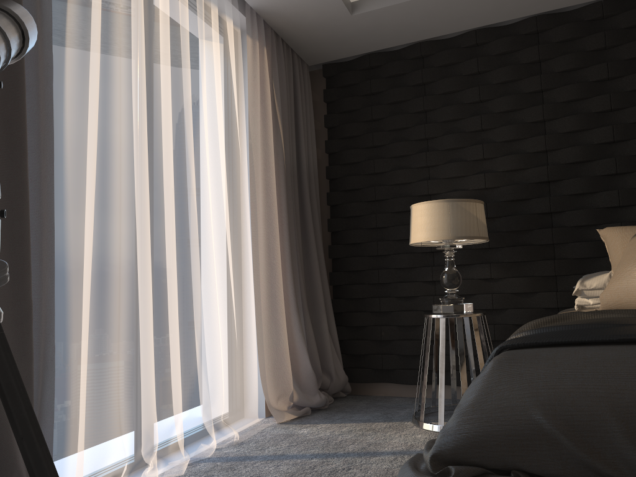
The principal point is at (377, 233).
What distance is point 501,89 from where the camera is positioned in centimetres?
365

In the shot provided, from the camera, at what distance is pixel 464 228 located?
299cm

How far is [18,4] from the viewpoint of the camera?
1151 millimetres

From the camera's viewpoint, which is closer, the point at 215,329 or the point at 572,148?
the point at 215,329

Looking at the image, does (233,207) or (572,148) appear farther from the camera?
(572,148)

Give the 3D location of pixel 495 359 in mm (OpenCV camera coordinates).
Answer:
(327, 355, 1528)

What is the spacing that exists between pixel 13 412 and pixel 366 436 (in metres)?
2.22

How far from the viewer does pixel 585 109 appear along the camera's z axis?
3.43 metres

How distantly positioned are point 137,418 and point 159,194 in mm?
929

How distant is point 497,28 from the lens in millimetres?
3691

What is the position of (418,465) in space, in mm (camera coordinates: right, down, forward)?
(108, 620, 1458)

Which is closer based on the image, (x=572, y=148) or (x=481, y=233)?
(x=481, y=233)

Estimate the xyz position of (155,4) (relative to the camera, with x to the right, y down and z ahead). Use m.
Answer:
(-0.98, -1.01, 2.42)

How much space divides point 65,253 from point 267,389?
164 cm

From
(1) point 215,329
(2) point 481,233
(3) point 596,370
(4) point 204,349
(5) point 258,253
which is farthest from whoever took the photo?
(5) point 258,253

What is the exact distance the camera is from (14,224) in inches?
60.4

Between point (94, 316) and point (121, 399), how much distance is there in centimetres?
36

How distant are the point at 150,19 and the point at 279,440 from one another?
6.96ft

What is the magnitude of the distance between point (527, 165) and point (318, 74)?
183 cm

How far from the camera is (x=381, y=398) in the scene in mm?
3806

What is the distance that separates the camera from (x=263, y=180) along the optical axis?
3.36 metres

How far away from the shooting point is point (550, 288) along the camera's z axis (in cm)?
344

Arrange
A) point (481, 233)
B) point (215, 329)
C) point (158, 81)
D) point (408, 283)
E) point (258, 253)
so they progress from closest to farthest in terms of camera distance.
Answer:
point (158, 81), point (215, 329), point (481, 233), point (258, 253), point (408, 283)
